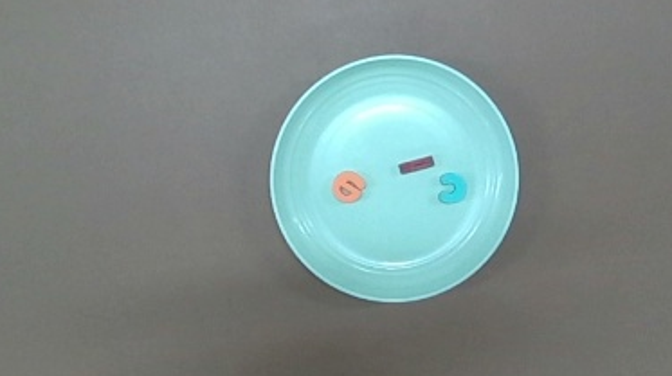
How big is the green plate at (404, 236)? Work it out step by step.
Real size: about 19.7 cm
Edges: (271, 179), (517, 179)
Size in pixels = 517 - 271 = 246 px
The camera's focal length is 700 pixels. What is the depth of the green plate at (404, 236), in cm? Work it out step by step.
Distance from the camera = focal length * real size / size in pixels = 700 * 19.7 / 246 = 56.1 cm
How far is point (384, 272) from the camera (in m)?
0.575
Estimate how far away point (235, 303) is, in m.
0.581
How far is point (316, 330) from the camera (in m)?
0.586
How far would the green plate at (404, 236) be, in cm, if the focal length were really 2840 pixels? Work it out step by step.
Distance from the camera = focal length * real size / size in pixels = 2840 * 19.7 / 246 = 227.4 cm
